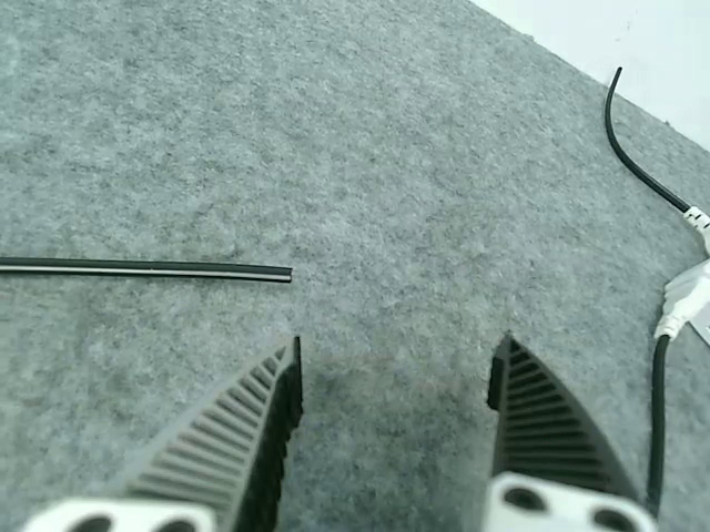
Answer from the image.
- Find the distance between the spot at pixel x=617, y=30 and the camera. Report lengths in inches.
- about 14.3 inches
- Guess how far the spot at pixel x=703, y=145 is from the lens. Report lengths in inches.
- about 15.8 inches
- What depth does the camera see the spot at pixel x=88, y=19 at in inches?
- about 8.8 inches
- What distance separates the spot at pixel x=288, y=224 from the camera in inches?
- about 8.1 inches
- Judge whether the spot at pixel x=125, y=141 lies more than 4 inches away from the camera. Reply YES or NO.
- YES
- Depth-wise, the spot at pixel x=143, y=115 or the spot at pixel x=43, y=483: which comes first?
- the spot at pixel x=43, y=483
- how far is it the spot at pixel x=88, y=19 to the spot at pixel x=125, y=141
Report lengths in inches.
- about 2.8 inches
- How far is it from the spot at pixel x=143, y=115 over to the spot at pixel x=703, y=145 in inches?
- about 16.5 inches
